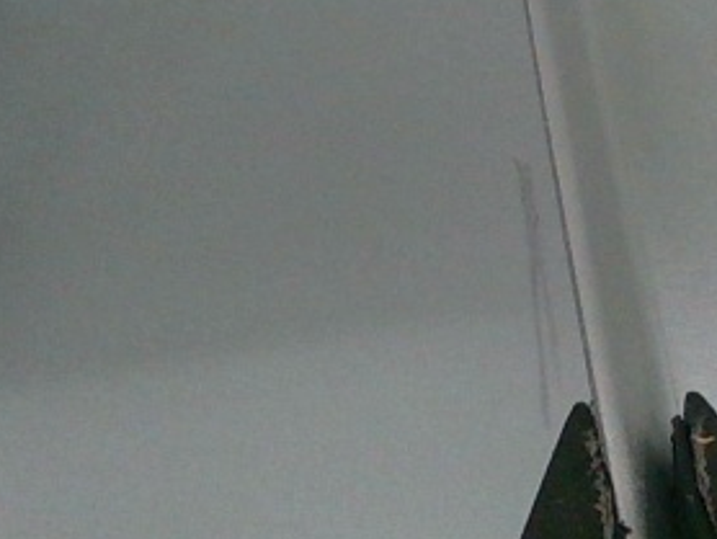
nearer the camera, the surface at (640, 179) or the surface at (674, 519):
the surface at (674, 519)
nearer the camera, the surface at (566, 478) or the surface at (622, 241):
the surface at (566, 478)
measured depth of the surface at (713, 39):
126 millimetres
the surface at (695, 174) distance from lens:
116 millimetres
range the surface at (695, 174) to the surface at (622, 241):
15 millimetres
